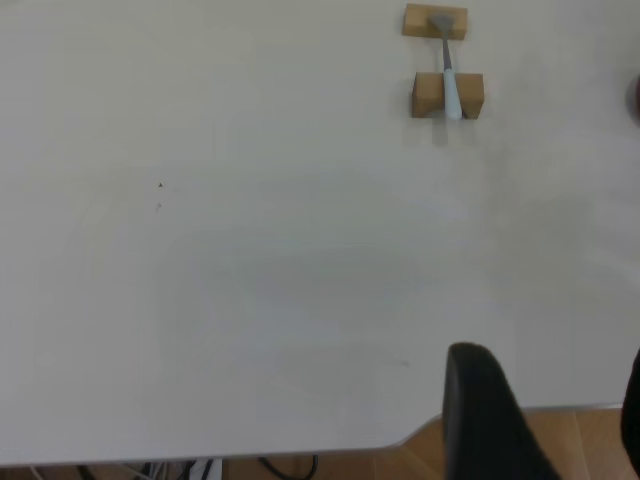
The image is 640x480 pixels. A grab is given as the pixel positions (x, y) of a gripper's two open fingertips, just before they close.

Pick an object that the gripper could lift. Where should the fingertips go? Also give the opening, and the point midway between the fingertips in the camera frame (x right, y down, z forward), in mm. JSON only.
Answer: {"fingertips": [[398, 101], [490, 120]], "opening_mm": 86, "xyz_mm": [108, -127, 567]}

